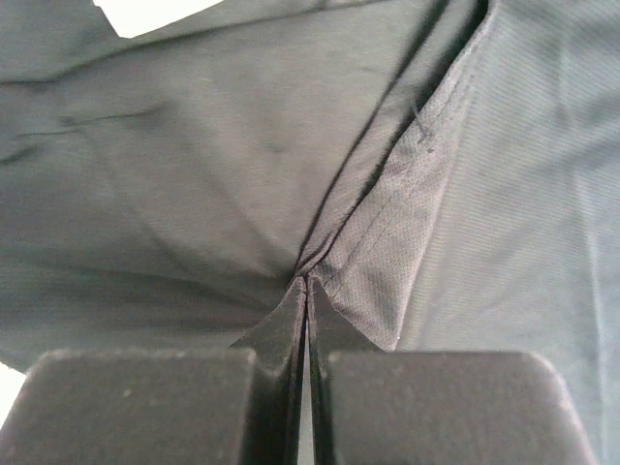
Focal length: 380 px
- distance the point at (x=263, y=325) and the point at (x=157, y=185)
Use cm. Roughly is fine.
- 6 centimetres
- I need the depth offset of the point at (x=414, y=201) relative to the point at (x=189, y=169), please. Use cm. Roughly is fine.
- 3 centimetres
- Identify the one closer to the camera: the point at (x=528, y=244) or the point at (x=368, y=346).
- The point at (x=368, y=346)
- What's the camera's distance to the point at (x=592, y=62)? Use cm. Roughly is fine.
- 16 centimetres
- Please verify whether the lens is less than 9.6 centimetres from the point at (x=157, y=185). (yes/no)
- No
